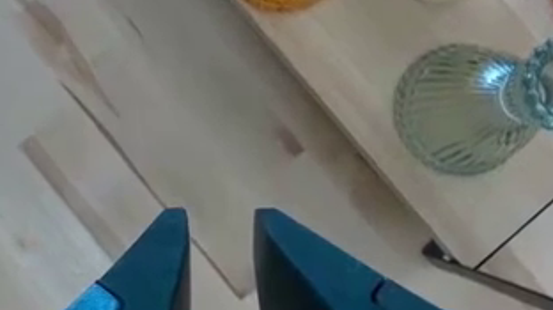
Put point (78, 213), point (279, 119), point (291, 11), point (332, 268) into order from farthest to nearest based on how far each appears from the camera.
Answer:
point (279, 119)
point (78, 213)
point (291, 11)
point (332, 268)

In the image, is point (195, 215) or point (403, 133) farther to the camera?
point (195, 215)

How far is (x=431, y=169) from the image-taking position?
0.318 meters

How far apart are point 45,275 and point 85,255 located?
27mm

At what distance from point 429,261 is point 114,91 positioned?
0.214m

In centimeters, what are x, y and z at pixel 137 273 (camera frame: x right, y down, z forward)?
(-1.9, 1.6, 7.6)

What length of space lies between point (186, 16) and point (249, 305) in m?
0.177

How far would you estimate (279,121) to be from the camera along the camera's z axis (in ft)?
1.154

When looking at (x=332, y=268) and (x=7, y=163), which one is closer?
(x=332, y=268)

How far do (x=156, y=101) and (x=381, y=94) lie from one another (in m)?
0.128

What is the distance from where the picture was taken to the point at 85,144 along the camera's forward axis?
1.087ft

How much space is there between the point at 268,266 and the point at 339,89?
0.226 meters

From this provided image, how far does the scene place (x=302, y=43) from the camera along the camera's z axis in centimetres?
30.9

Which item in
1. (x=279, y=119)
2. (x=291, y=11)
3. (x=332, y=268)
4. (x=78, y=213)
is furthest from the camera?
(x=279, y=119)

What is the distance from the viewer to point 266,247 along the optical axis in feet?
0.310

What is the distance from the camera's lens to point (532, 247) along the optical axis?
1.228ft

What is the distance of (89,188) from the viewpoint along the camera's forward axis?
1.086 ft

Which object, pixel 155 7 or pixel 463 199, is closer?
pixel 463 199

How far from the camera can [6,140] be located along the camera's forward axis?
1.060 feet

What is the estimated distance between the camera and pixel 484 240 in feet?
1.055

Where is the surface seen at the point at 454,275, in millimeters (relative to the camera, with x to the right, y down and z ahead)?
(103, 71, 366)

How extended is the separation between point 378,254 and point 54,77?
8.71 inches

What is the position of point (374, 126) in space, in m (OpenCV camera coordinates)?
(0.050, -0.015, 0.314)
